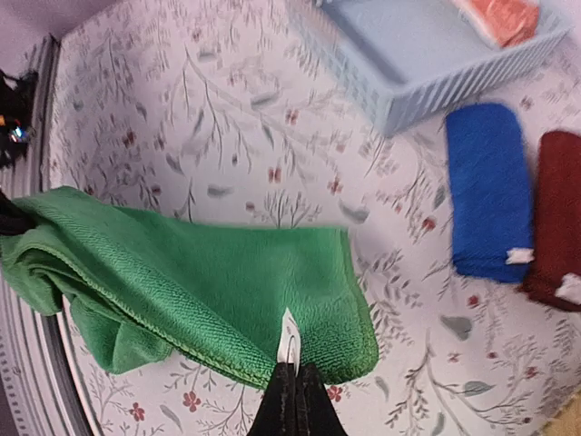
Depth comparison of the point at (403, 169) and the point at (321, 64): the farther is the point at (321, 64).
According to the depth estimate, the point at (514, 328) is 209mm from the camera.
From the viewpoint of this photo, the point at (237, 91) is 306mm away.
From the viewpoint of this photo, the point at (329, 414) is 63mm away.
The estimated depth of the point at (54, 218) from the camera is 151mm.
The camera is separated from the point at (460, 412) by 196mm.
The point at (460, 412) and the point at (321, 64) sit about 361mm from each other.
